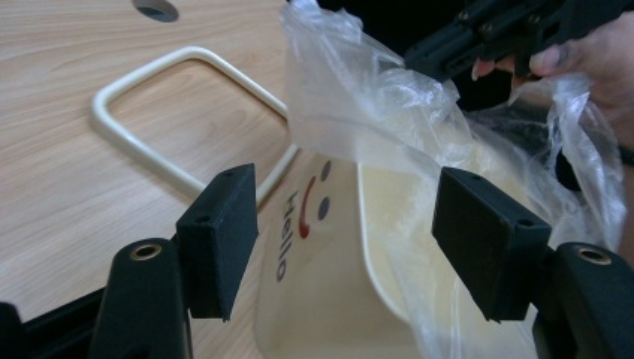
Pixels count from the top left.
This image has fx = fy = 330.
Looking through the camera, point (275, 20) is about 0.497 metres away.
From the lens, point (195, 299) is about 0.076 metres away.
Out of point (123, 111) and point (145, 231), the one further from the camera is point (123, 111).
